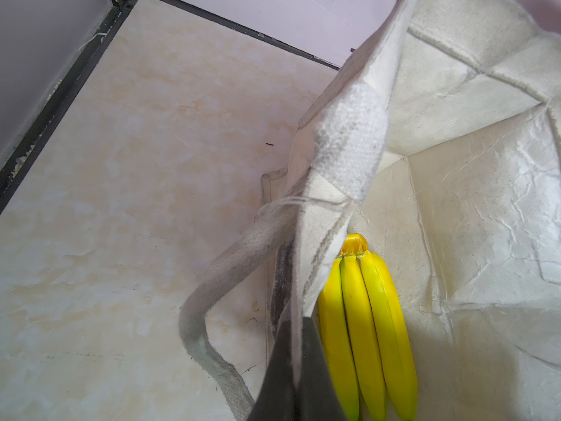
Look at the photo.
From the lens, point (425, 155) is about 0.25 meters away.
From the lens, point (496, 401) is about 0.20 meters away.
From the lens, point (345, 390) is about 0.26 meters away.
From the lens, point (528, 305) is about 0.19 meters away.
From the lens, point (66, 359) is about 0.25 meters away.
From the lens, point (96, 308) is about 0.26 meters away.
